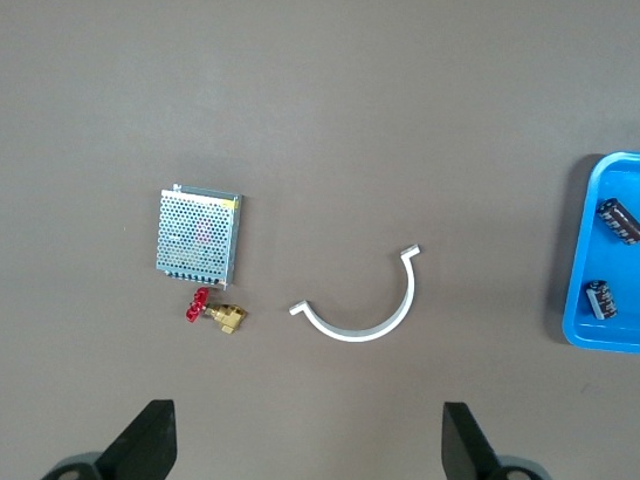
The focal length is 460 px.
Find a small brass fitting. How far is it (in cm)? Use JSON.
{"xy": [228, 315], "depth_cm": 64.0}
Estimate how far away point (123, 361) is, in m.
0.686
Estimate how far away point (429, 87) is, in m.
0.588
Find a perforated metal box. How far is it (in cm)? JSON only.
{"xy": [199, 220], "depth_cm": 60.3}
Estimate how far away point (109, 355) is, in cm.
68.5
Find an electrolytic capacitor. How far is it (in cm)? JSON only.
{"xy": [610, 210], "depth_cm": 57.4}
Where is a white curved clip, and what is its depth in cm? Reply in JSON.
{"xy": [373, 333], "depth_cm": 63.7}
